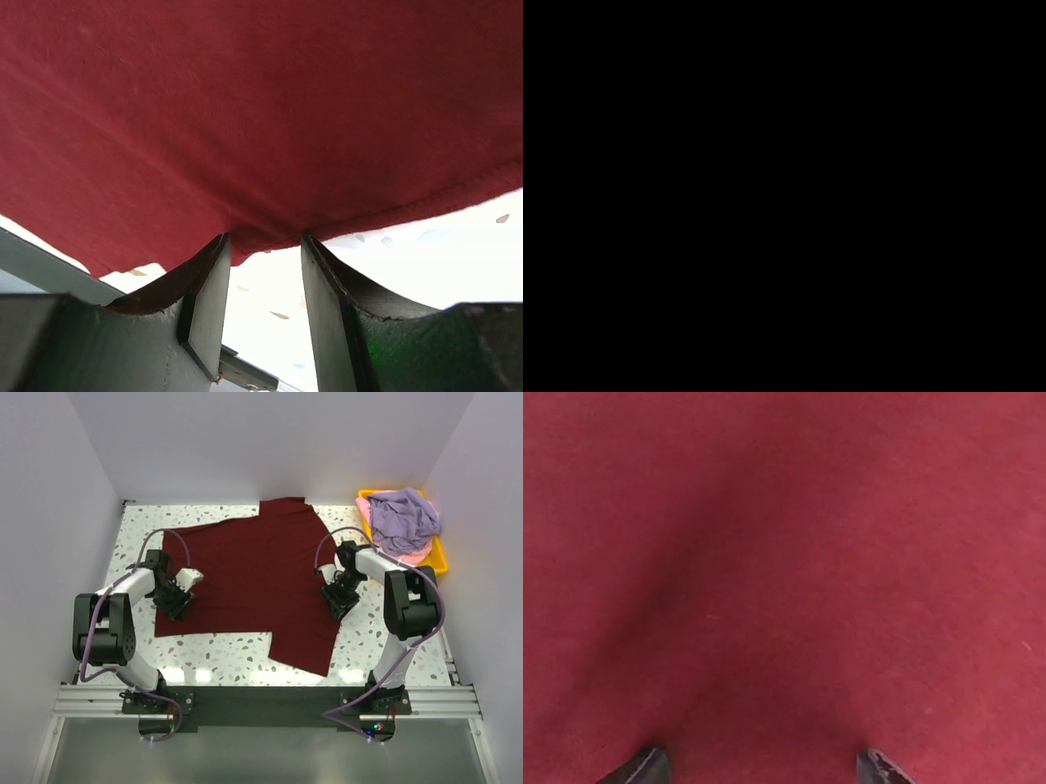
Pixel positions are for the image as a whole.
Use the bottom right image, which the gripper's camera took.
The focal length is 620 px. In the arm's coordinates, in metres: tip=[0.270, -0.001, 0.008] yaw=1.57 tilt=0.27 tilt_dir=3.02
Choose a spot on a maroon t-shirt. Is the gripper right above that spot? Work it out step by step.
Maroon t-shirt: at (783, 511)
Where the gripper would land: (759, 751)
Error right in the picture ≈ 0.006 m
Error up in the picture ≈ 0.059 m
Picture right, in the arm's axes = (cos(yaw), sin(yaw)) = (cos(1.57), sin(1.57)) = (0.001, 1.000)
Picture up, in the arm's axes = (-sin(yaw), cos(yaw)) = (-1.000, 0.001)
Move = error right × picture right + error up × picture up = 0.006 × (0.001, 1.000) + 0.059 × (-1.000, 0.001) = (-0.059, 0.006) m
New position = tip + move = (0.270, -0.001) + (-0.059, 0.006) = (0.211, 0.005) m
Distance to move = √((-0.059)² + 0.006²) = 0.059 m
Lined up (within 0.02 m)? 0.059 ≥ 0.02, so no
